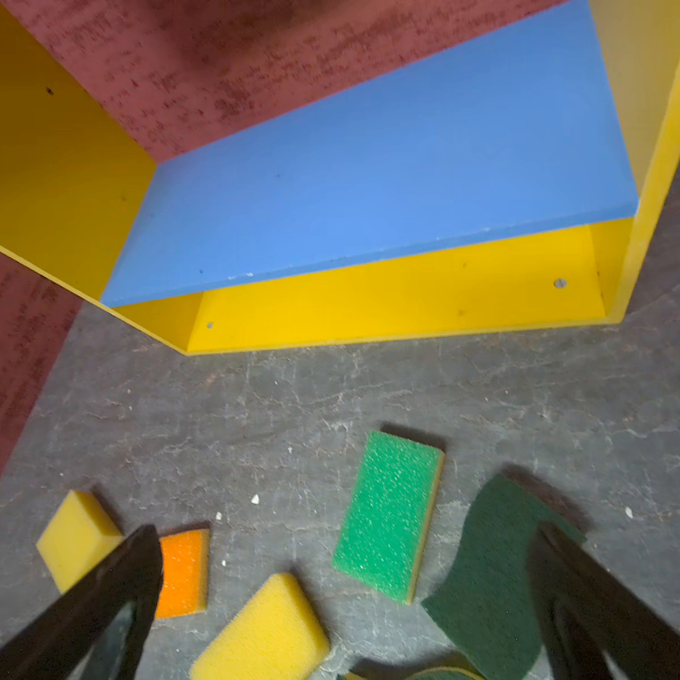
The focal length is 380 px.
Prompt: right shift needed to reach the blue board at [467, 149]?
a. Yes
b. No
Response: a.

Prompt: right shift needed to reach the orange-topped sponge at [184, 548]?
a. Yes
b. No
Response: b.

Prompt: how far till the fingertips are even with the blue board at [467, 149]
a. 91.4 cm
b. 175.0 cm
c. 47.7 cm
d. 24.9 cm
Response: d.

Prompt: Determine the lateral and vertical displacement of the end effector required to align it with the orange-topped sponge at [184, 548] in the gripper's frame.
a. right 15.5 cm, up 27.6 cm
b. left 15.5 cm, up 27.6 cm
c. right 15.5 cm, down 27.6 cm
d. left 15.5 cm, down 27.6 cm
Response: d.

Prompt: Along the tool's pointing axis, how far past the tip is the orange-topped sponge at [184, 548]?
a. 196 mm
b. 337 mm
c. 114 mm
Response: a.

